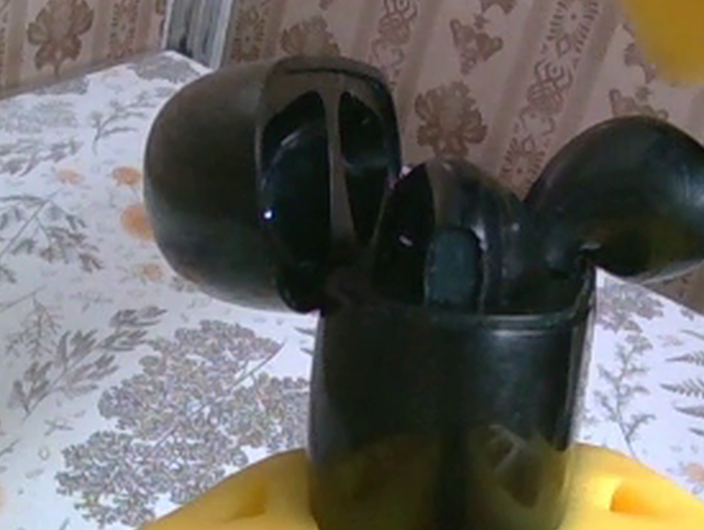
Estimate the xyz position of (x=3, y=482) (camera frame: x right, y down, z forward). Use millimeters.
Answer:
(-148, 92, 449)

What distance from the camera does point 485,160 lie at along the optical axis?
81.2 cm

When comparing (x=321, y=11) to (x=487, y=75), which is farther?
(x=321, y=11)

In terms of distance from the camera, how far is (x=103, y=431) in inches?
19.09

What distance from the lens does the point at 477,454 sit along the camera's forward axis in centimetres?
8.2

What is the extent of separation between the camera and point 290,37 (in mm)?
872

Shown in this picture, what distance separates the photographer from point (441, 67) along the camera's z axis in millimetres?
803

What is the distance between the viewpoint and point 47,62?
0.795m

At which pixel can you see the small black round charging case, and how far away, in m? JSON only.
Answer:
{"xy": [449, 467], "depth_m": 0.082}

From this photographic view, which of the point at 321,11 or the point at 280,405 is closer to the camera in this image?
the point at 280,405

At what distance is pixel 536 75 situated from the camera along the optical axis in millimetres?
760

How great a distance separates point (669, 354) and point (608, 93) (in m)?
0.208

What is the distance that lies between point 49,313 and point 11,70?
0.300 meters

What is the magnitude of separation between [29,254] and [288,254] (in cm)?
51.4

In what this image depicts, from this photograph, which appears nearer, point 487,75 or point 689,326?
point 689,326

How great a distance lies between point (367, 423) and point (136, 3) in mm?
822

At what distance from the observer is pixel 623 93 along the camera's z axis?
0.728 metres

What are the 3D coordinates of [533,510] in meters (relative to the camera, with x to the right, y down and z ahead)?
(0.015, 0.020, 0.085)
